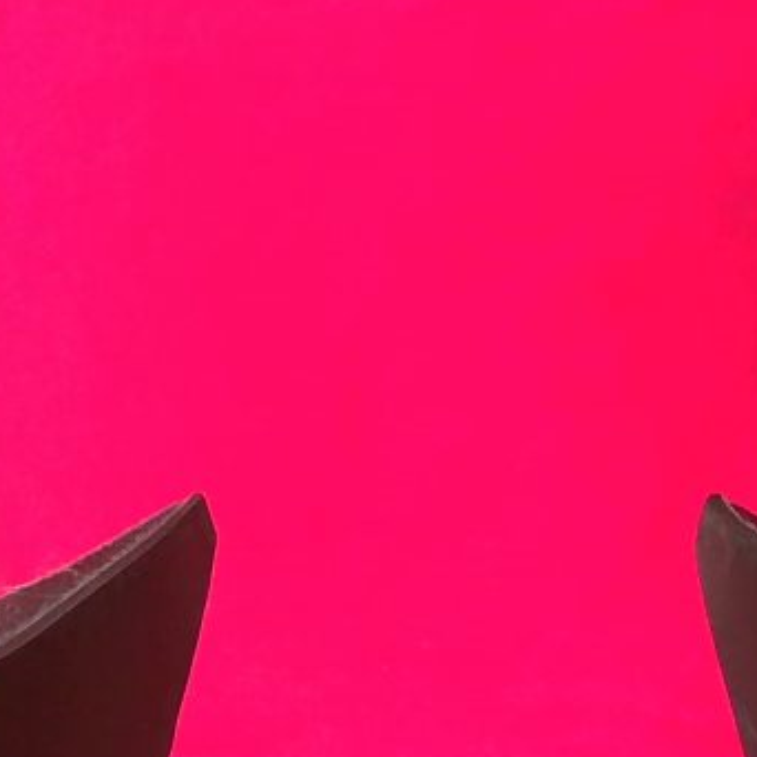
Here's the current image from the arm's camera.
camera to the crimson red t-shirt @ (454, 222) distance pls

30.0 centimetres

